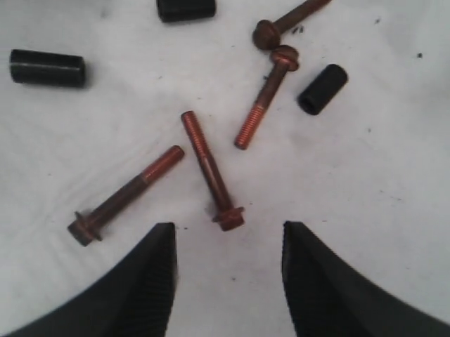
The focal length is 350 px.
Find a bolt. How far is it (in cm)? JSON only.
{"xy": [209, 168], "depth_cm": 20.7}
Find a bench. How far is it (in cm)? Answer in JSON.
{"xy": [365, 175], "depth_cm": 24.7}
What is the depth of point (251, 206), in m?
0.221
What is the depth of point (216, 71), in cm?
22.3
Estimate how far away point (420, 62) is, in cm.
26.9
